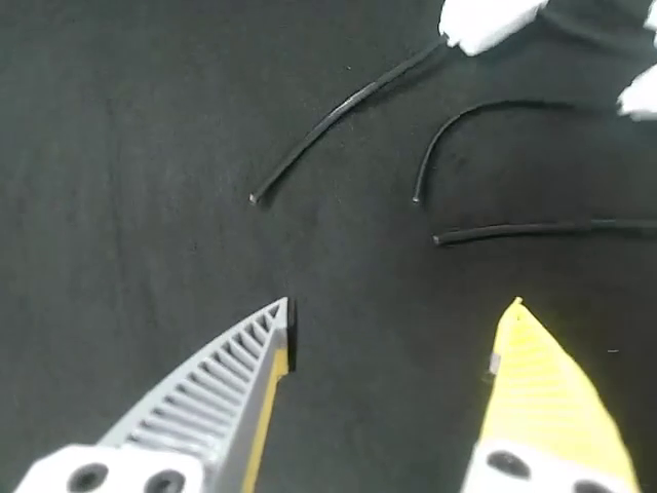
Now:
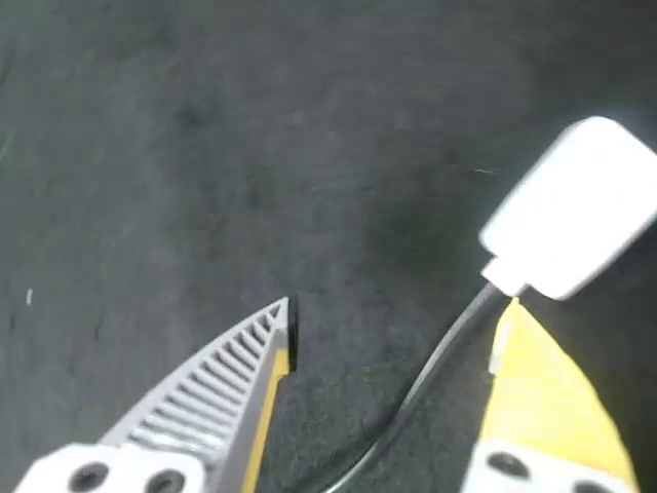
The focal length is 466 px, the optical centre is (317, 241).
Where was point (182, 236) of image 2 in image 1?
hidden
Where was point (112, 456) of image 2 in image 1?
on the gripper
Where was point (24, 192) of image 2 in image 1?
[16, 423]
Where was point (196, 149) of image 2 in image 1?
hidden
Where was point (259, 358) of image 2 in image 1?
on the gripper
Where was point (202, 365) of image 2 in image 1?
on the gripper
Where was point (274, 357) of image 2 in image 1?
on the gripper
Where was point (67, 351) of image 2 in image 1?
out of view
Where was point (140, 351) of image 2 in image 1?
out of view
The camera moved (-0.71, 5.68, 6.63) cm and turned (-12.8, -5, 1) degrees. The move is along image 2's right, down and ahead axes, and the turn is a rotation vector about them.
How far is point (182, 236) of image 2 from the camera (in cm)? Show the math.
Match in image 1: hidden, so can't triangulate
Depth by eye ≈ 17.7 cm
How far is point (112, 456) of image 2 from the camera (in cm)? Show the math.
Match in image 1: it moves with the camera, so can't triangulate
Depth by eye ≈ 7.3 cm
